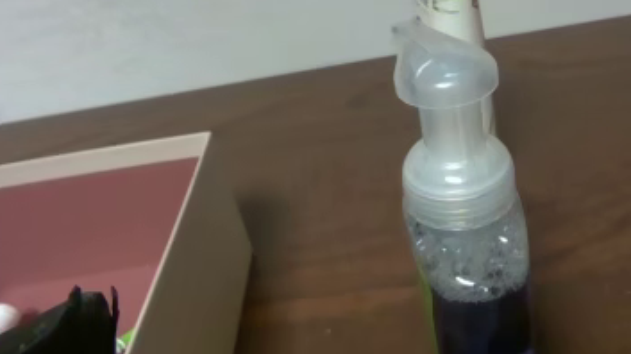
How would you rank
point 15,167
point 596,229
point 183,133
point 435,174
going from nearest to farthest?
1. point 435,174
2. point 596,229
3. point 15,167
4. point 183,133

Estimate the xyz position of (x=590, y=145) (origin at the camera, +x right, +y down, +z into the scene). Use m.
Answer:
(0.205, -0.023, 0.407)

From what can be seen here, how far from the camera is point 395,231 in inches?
14.91

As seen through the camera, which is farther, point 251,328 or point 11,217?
point 11,217

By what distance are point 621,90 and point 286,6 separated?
12.52 inches

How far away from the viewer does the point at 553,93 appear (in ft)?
1.57

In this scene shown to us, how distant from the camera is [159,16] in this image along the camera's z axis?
0.57 metres

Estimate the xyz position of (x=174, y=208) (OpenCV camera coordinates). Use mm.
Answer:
(-83, 18, 366)

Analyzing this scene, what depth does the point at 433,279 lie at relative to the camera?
0.686 feet

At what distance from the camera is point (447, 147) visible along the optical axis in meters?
0.19

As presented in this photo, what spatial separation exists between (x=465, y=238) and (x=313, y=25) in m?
0.42

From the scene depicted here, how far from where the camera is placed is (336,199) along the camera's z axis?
1.386 ft

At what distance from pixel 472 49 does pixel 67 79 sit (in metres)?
0.53

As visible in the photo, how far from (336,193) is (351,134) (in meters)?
0.08

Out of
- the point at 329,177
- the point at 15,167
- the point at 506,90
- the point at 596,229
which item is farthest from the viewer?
the point at 506,90

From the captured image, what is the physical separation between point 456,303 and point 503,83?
354 millimetres

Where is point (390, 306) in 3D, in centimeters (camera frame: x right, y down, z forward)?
(4.3, 7.2, 32.9)

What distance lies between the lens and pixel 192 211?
0.965 ft

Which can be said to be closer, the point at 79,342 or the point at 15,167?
the point at 79,342

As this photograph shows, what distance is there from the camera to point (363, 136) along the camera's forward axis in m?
0.48

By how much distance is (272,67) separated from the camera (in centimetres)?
60.1

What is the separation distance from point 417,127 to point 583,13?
9.80 inches

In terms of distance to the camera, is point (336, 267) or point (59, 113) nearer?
point (336, 267)
